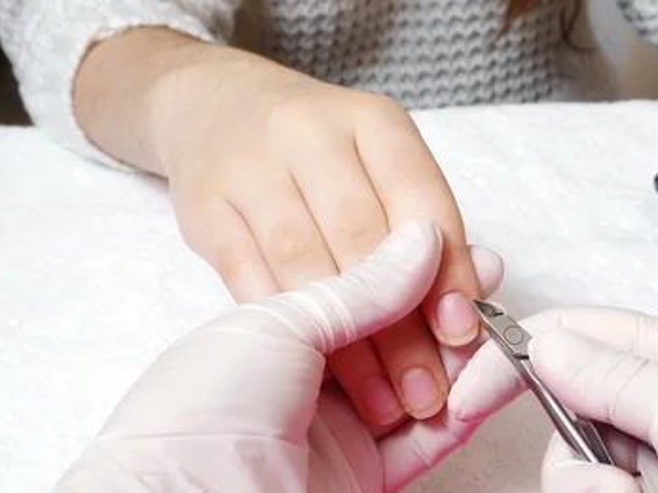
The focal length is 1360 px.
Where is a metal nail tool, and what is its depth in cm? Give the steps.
Location: (545, 397)
Edge pixels: (478, 300), (602, 463)
Apparent size = √((602 − 478)² + (463 − 300)²) = 205 px
Actual size ≈ 4.6 cm
Distance from the camera = focal length × actual size / apparent size = 1360 × 4.6 / 205 = 30.5 cm
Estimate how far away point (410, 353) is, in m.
0.334
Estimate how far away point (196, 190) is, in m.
0.353
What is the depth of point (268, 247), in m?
0.338
